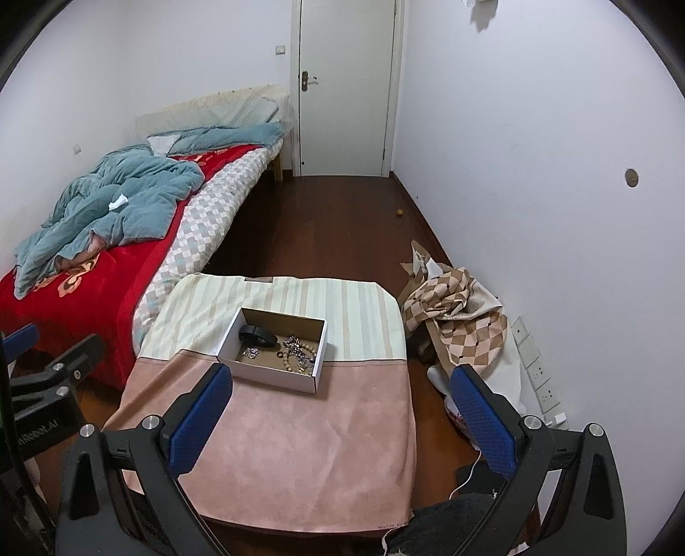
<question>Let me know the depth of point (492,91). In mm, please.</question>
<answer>approximately 699 mm</answer>
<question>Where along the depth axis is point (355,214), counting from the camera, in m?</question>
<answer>approximately 1.832 m</answer>
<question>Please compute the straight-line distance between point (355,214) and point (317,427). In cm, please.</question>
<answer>approximately 163.5 cm</answer>
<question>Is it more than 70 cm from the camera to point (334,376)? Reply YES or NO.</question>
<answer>NO</answer>
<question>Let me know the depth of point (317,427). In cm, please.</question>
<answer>approximately 40.1 cm</answer>
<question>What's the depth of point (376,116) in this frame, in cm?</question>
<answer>approximately 195.5 cm</answer>
